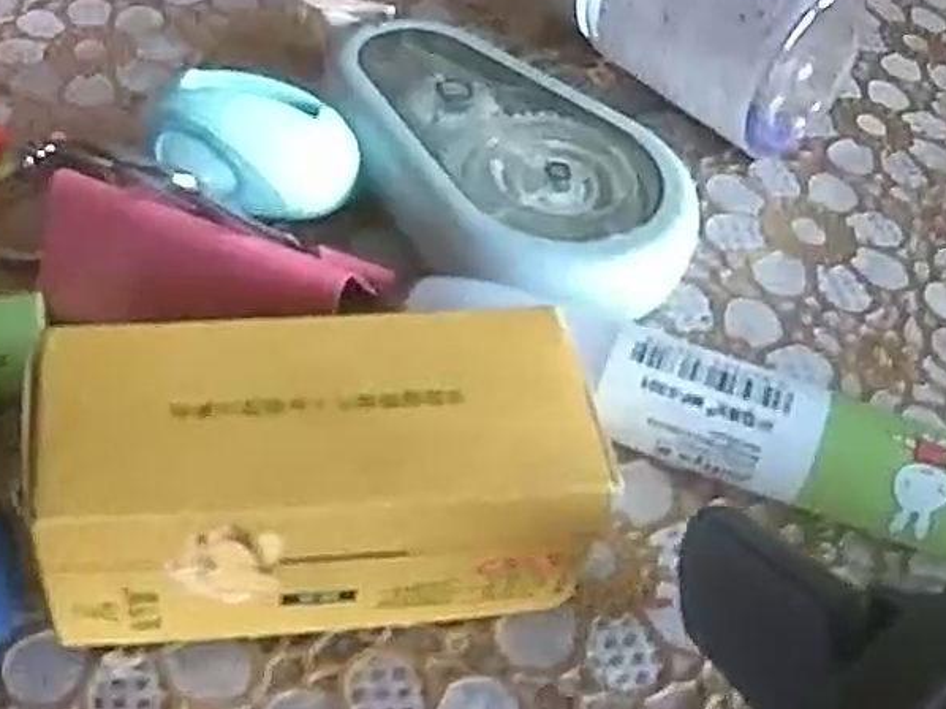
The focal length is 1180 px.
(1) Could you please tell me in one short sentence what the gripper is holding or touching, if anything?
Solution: The gripper doesn't appear to be holding anything.
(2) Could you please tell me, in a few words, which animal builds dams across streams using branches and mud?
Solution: The beaver.
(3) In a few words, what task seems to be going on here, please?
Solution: Possibly picking up or sorting tabletop items.
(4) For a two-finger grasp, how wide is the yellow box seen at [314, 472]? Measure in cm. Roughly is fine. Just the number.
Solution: 4
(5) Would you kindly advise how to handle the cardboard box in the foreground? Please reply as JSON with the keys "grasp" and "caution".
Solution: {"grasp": "Hold it by two opposite sides", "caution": "Squeeze gently so the cardboard isn't crushed"}
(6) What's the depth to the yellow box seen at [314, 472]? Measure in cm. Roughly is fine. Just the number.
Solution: 13
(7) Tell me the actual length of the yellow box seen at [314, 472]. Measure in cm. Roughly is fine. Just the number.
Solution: 7
